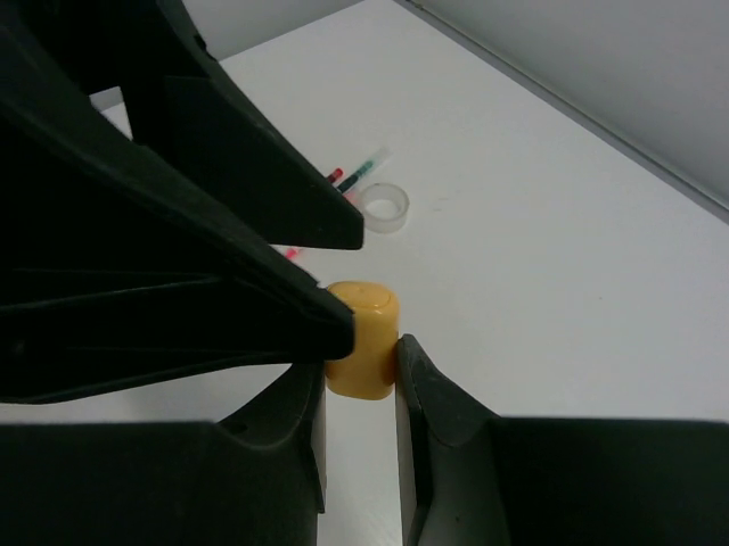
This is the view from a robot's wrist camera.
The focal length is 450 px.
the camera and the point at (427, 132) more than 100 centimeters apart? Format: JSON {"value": false}
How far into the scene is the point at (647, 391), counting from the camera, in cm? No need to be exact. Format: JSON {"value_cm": 37}
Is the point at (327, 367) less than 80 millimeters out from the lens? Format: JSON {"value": false}
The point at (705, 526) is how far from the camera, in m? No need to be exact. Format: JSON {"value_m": 0.03}
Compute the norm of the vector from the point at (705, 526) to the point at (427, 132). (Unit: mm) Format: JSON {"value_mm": 526}
